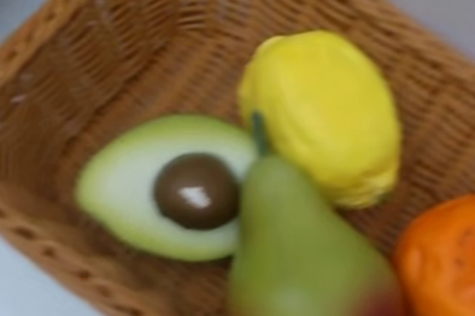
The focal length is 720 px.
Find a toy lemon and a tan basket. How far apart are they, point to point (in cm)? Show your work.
Toy lemon: pixel (322, 95), depth ≈ 30.6 cm
Tan basket: pixel (132, 46), depth ≈ 35.8 cm
Difference in the image plane ≈ 9.0 cm
Depth difference = 35.8 - 30.6 = 5.2 cm
Distance = √(difference in the image plane² + depth difference²) = √(9.0² + 5.2²) = 10.4 cm
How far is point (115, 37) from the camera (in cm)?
34.5
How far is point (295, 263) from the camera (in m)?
0.279
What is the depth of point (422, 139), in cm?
35.0
